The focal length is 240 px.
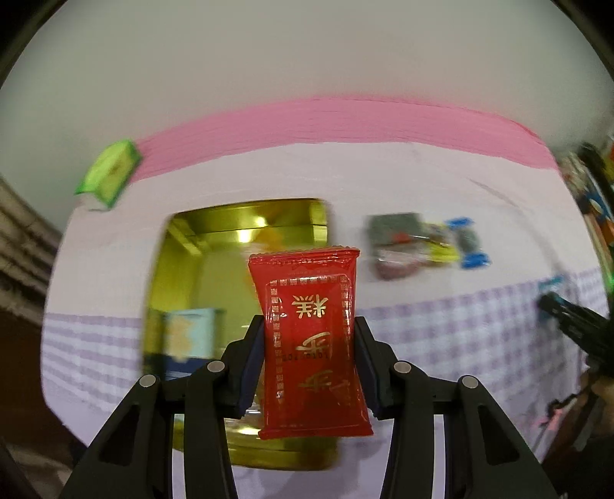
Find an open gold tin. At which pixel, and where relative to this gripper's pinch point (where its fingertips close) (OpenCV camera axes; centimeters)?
(238, 230), offset (-8.3, -7.0, 14.1)

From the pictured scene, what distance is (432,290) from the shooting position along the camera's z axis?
0.227 meters

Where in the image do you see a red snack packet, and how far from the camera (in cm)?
(311,338), 10.5 cm

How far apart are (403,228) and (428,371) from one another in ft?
0.490

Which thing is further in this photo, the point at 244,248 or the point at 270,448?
the point at 244,248

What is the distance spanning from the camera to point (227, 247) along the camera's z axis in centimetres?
26.3

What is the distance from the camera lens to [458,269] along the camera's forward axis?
23.3 centimetres

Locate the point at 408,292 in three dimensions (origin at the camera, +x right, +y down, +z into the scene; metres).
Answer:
(0.105, 0.034, 0.229)

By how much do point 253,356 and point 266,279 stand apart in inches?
1.50

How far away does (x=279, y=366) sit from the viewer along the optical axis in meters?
0.103

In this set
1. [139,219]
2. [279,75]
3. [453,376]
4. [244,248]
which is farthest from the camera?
[279,75]

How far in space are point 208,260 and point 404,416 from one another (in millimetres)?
253

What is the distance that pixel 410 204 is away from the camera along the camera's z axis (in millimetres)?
273

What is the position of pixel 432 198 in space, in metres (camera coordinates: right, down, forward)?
(0.166, -0.082, 0.275)

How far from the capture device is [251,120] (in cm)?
37.0

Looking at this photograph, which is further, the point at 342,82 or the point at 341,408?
the point at 342,82

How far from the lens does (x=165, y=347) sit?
0.656ft

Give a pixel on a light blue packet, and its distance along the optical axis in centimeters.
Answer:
(188, 338), 20.4 centimeters

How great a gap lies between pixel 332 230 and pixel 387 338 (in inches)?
5.16

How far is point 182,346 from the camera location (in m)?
0.201
